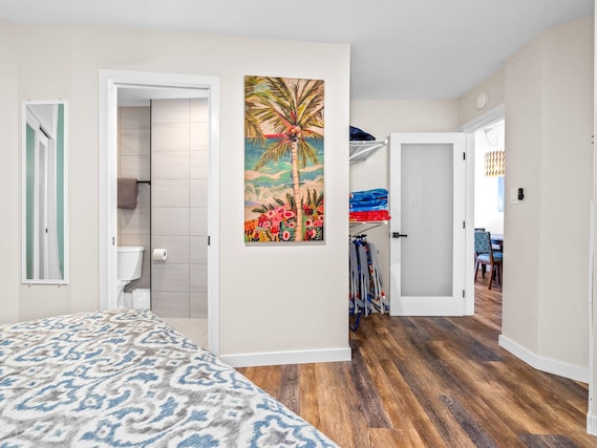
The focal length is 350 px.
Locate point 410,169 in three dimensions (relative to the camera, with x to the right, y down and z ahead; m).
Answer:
(1.29, -0.63, 4.16)

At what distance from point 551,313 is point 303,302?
181 cm

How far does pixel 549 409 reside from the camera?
83.6 inches

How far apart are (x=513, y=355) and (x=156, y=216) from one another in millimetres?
3599

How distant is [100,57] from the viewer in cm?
246

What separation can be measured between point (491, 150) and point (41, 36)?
24.2 feet

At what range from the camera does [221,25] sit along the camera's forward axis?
2465 millimetres

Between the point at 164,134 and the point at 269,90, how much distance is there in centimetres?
169

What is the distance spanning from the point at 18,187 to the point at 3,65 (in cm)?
84

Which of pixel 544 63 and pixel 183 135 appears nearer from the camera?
pixel 544 63

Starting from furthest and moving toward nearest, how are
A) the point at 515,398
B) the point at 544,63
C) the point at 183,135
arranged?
the point at 183,135 > the point at 544,63 > the point at 515,398

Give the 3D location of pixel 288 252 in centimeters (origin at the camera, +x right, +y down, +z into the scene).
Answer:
(-8, 22, 275)

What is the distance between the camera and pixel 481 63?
3.26 metres

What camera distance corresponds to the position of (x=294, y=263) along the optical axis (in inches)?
109

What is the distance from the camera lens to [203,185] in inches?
151

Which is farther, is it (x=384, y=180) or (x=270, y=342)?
(x=384, y=180)

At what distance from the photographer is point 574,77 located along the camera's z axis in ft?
8.44

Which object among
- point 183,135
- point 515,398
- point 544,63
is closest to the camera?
point 515,398

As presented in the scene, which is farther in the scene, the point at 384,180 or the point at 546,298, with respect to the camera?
the point at 384,180

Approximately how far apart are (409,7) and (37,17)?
2477 millimetres

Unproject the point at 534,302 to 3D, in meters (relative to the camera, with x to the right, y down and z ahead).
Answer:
(1.78, 0.60, 2.76)

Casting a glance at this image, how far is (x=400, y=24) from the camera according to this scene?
2.54 metres

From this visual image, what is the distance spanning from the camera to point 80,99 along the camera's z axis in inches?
96.2
